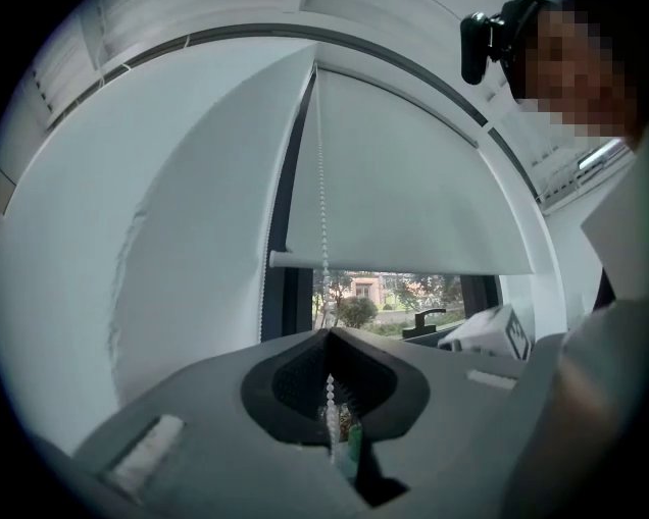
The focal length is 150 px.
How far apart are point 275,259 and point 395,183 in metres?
0.291

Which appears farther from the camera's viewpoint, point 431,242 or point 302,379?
point 431,242

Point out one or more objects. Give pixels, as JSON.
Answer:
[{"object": "window handle", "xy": [419, 328]}, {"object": "white bead chain", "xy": [323, 202]}]

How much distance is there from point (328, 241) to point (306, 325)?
0.521ft

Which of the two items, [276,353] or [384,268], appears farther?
[384,268]

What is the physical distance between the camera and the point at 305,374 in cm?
7.4

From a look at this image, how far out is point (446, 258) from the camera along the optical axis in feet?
0.897

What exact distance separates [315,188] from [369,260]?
0.157 meters

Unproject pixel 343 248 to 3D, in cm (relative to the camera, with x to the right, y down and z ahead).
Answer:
(3.0, -1.8, 24.1)

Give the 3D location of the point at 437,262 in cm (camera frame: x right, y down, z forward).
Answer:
(22.4, 0.7, 26.7)

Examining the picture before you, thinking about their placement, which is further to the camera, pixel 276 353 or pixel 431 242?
pixel 431 242

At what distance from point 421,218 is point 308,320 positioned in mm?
307

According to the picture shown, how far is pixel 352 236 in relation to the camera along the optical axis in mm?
250

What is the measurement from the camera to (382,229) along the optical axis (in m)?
0.263

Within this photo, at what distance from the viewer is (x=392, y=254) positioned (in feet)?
0.833

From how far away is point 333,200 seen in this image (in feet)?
0.856

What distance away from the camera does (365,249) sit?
0.248 meters

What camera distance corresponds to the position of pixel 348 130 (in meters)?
0.321
